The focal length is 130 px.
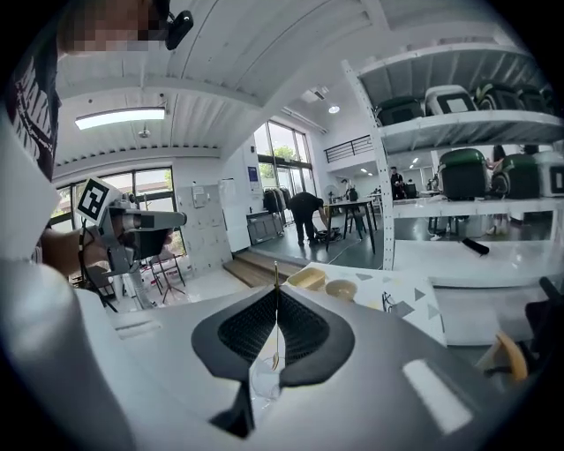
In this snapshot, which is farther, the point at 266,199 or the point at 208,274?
the point at 266,199

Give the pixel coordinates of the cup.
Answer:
(265, 380)

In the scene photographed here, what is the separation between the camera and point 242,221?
3.018 metres

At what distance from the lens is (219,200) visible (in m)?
2.671

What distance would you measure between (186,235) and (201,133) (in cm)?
203.4

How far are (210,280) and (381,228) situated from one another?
367.7 cm

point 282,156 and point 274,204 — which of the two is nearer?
point 274,204

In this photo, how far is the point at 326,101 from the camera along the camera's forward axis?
4.092 meters

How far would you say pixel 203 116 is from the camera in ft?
5.339

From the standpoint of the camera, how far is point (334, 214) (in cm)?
551.5

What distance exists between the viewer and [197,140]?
2274 mm

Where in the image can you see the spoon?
(276, 282)

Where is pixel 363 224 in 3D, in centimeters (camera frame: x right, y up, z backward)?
(170.5, 1.2, -254.6)

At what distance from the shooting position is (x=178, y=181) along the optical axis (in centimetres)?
247.4

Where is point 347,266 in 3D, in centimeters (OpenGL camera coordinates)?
(78.3, -49.1, -147.4)

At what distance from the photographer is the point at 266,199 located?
153.90 inches

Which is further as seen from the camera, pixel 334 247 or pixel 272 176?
pixel 272 176

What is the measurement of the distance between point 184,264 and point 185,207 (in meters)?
1.179

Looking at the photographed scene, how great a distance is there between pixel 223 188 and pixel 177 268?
191.8 cm
